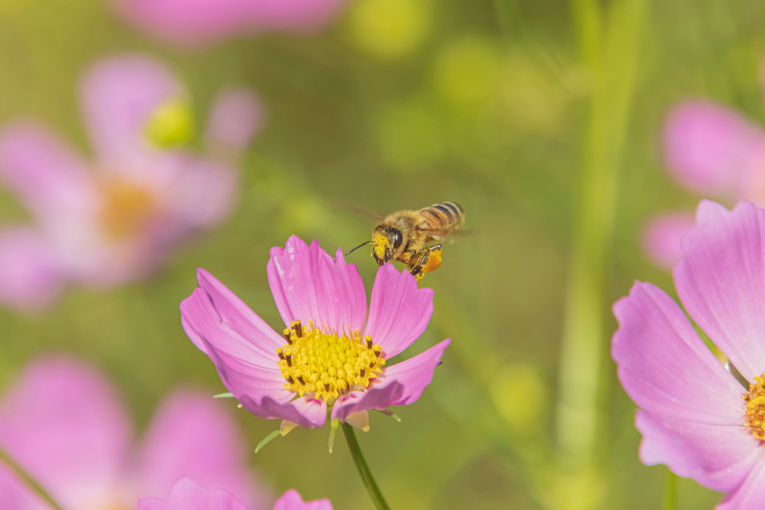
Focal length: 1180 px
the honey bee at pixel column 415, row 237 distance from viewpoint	0.14 m.
